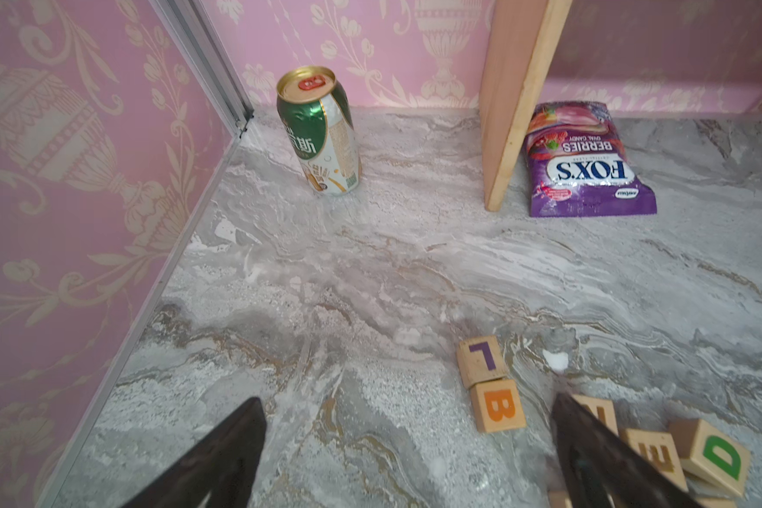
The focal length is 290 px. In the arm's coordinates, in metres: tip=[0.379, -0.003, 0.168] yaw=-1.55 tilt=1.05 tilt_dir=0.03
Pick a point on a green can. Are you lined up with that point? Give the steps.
Green can: at (312, 104)
Spot straight below the gripper: (411, 433)
Offset right in the image ≈ -0.084 m
Offset up in the image ≈ 0.225 m
Image right, in the arm's axes = (cos(yaw), sin(yaw)) = (cos(-1.55), sin(-1.55)) = (0.021, -1.000)
Image up, in the arm's axes = (-sin(yaw), cos(yaw)) = (1.000, 0.021)
Move = offset right × image right + offset up × image up = -0.084 × (0.021, -1.000) + 0.225 × (1.000, 0.021) = (0.223, 0.089) m
Target = tip + move = (0.379, -0.003) + (0.223, 0.089) = (0.602, 0.086) m
Distance to move = √(0.223² + 0.089²) = 0.240 m
Lined up (within 0.02 m)? 0.240 ≥ 0.02, so no
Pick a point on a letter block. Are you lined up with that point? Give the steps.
Letter block: at (714, 458)
Spot straight below the gripper: (411, 433)
Offset right in the image ≈ 0.197 m
Offset up in the image ≈ -0.014 m
Image right, in the arm's axes = (cos(yaw), sin(yaw)) = (cos(-1.55), sin(-1.55)) = (0.021, -1.000)
Image up, in the arm's axes = (-sin(yaw), cos(yaw)) = (1.000, 0.021)
Move = offset right × image right + offset up × image up = 0.197 × (0.021, -1.000) + (-0.014) × (1.000, 0.021) = (-0.010, -0.197) m
Target = tip + move = (0.379, -0.003) + (-0.010, -0.197) = (0.369, -0.200) m
Distance to move = √((-0.010)² + (-0.197)²) = 0.197 m
Lined up (within 0.02 m)? 0.197 ≥ 0.02, so no
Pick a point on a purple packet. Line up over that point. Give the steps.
Purple packet: at (584, 180)
Spot straight below the gripper: (411, 433)
Offset right in the image ≈ 0.188 m
Offset up in the image ≈ 0.217 m
Image right, in the arm's axes = (cos(yaw), sin(yaw)) = (cos(-1.55), sin(-1.55)) = (0.021, -1.000)
Image up, in the arm's axes = (-sin(yaw), cos(yaw)) = (1.000, 0.021)
Move = offset right × image right + offset up × image up = 0.188 × (0.021, -1.000) + 0.217 × (1.000, 0.021) = (0.221, -0.183) m
Target = tip + move = (0.379, -0.003) + (0.221, -0.183) = (0.600, -0.186) m
Distance to move = √(0.221² + (-0.183)²) = 0.287 m
Lined up before the move (within 0.02 m)? 0.287 ≥ 0.02, so no
